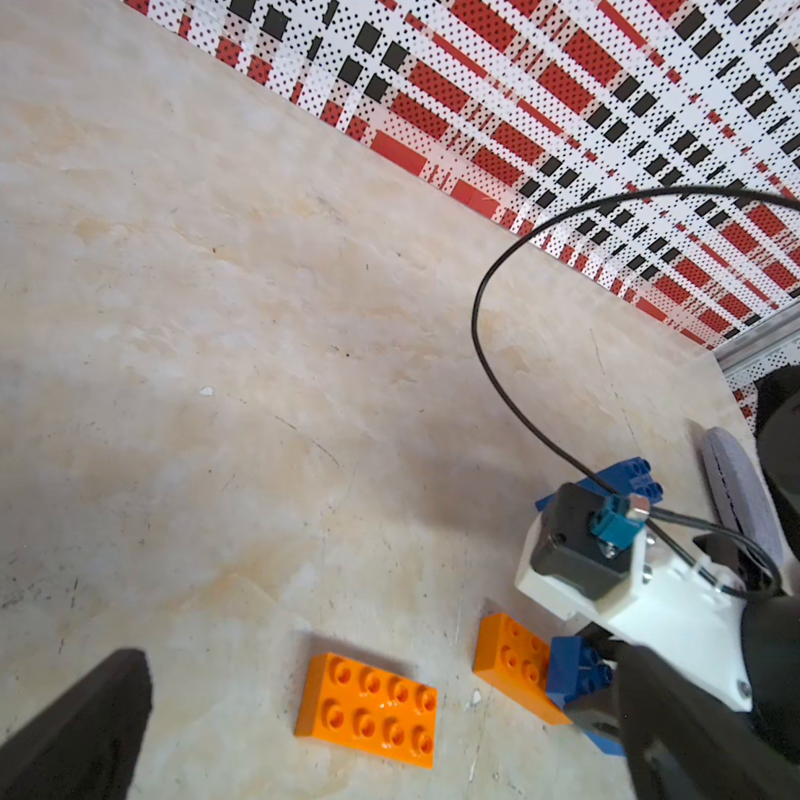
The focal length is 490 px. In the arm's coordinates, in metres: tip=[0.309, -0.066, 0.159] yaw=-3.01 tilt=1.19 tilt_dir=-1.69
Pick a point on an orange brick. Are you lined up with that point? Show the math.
Orange brick: pixel (368, 710)
Spot straight below the gripper: (184, 732)
Gap right in the image ≈ 0.075 m
Gap up in the image ≈ 0.009 m
Image right, in the arm's axes = (cos(yaw), sin(yaw)) = (cos(-3.01), sin(-3.01)) = (-0.991, -0.131)
Image up, in the arm's axes = (-sin(yaw), cos(yaw)) = (0.131, -0.991)
Move = gap right × image right + gap up × image up = 0.075 × (-0.991, -0.131) + 0.009 × (0.131, -0.991) = (-0.073, -0.019) m
Target = tip + move = (0.309, -0.066) + (-0.073, -0.019) = (0.236, -0.085) m
Length of the move = √((-0.073)² + (-0.019)²) = 0.075 m
Lined up (within 0.02 m)? 0.075 ≥ 0.02, so no
